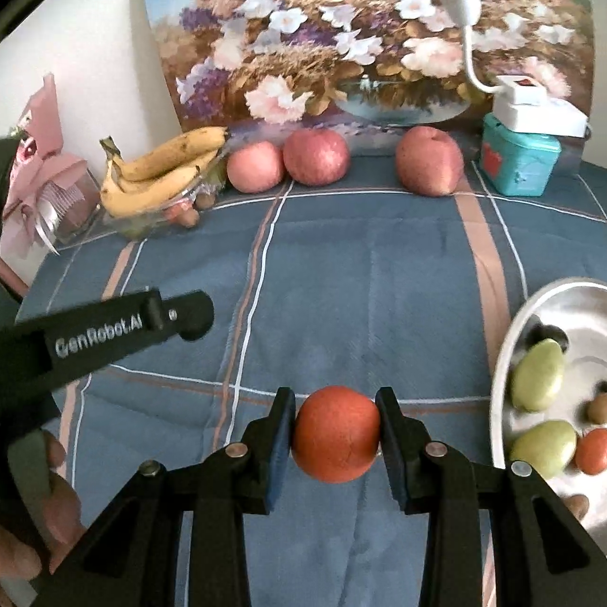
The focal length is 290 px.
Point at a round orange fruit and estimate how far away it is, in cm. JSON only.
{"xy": [337, 434], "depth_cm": 9.5}
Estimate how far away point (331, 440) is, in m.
0.09
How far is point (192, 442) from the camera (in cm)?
19.5
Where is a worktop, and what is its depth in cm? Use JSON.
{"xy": [357, 290], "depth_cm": 23.6}
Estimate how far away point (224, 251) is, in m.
0.28
